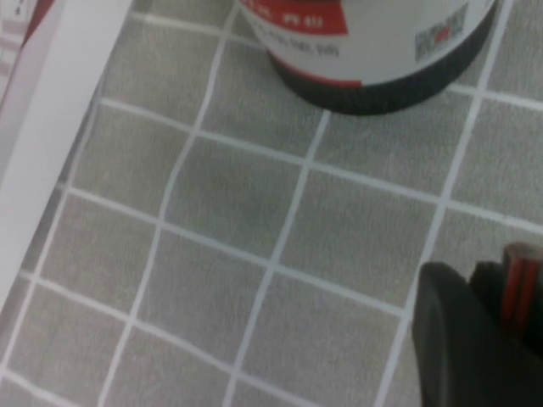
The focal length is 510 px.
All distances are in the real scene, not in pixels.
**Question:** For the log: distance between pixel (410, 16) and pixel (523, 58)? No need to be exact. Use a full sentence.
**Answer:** Pixel (523, 58) lies at a distance from pixel (410, 16) of about 7 cm.

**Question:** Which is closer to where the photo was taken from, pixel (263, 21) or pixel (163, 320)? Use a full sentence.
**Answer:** For pixel (263, 21) versus pixel (163, 320), closer to the camera is pixel (263, 21).

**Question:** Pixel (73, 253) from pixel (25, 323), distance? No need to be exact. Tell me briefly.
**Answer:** From pixel (73, 253) to pixel (25, 323) it is 4 cm.

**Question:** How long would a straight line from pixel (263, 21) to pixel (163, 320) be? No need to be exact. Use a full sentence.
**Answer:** The actual distance between pixel (263, 21) and pixel (163, 320) is close to 12 cm.

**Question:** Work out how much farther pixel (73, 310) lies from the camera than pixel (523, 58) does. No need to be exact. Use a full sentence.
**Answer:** From the viewpoint, pixel (73, 310) is farther than pixel (523, 58) by approximately 3 cm.

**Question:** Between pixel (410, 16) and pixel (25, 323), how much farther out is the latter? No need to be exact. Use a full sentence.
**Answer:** In this image, pixel (25, 323) is behind pixel (410, 16) by roughly 9 cm.

